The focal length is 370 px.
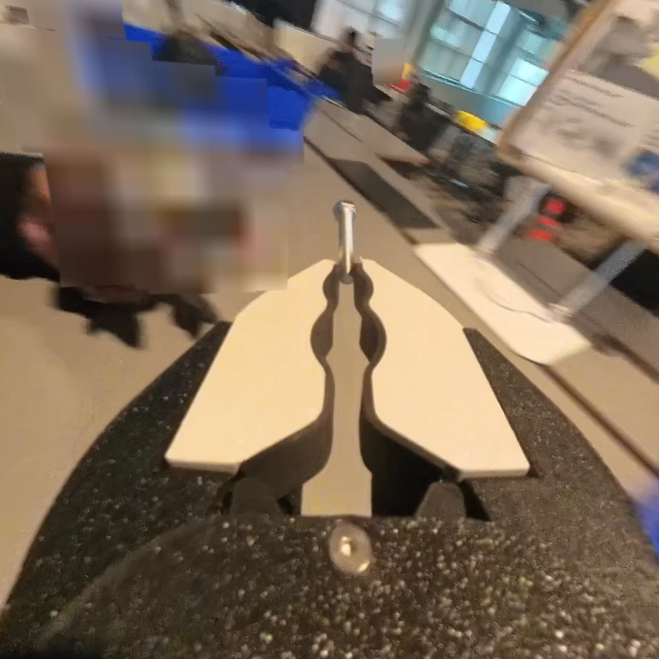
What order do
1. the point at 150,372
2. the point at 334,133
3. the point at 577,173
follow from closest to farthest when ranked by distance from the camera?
the point at 150,372 < the point at 577,173 < the point at 334,133

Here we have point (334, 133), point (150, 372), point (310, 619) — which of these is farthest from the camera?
point (334, 133)

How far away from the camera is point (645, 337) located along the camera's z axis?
1.629m

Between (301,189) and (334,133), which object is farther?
(334,133)

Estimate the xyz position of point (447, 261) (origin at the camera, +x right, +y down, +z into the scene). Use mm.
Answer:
(173, -103, 527)

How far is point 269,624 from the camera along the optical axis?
4.7 centimetres

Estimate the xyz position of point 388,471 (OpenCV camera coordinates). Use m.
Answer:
(0.012, 0.027, 0.076)

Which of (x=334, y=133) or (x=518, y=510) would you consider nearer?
(x=518, y=510)

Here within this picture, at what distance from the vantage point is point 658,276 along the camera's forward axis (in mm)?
2092

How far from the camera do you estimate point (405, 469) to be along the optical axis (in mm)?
72

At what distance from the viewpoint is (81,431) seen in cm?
23.1

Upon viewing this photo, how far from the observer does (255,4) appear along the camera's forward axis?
4.297 metres

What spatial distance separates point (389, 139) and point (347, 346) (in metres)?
3.030

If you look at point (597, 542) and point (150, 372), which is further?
point (150, 372)

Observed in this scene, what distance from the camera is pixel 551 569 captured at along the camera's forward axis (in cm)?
4.9

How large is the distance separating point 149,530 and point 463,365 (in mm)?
63

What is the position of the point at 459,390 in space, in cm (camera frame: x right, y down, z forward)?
(2.7, 1.2, 7.6)

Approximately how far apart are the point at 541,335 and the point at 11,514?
1.647ft

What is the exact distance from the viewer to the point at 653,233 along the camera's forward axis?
375 millimetres

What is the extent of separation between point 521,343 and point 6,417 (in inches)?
18.06

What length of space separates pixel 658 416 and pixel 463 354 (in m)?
0.493

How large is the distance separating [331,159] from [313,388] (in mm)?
714

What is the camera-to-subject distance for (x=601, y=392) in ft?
1.377
